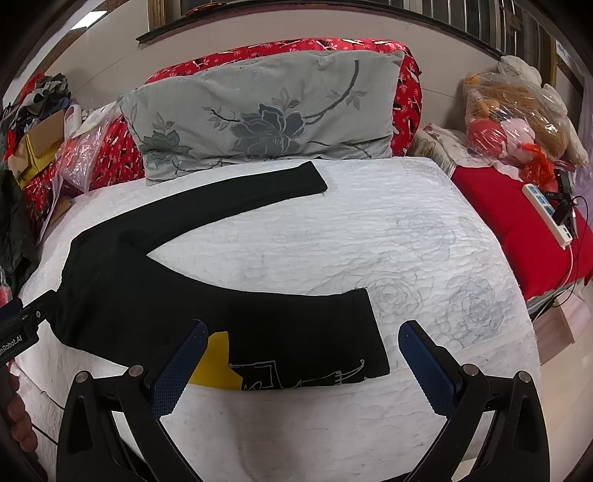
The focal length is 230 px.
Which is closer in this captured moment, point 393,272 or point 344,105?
point 393,272

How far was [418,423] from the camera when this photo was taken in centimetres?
15.3

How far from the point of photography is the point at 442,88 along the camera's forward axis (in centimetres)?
60.6

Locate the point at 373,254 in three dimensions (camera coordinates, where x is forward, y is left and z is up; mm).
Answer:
(291, -93, 1)

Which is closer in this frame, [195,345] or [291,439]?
[195,345]

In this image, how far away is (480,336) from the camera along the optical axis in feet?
0.65

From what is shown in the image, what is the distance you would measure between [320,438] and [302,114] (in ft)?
1.69

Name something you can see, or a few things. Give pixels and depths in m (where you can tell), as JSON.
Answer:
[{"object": "power strip", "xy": [549, 215]}, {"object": "pants", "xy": [156, 293], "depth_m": 0.245}]

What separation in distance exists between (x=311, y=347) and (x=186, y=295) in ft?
0.52

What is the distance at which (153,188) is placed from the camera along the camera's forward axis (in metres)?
0.45

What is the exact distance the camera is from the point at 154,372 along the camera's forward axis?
0.06 metres

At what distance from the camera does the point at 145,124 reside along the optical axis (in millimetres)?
366

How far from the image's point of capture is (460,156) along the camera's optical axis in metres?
0.54

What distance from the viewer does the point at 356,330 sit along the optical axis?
218 millimetres

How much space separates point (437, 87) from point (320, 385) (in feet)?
3.40

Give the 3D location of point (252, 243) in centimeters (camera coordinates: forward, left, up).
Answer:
(30.9, 6.8, 1.6)

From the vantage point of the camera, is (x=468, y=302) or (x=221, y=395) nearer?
(x=221, y=395)

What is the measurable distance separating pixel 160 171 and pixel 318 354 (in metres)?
0.55
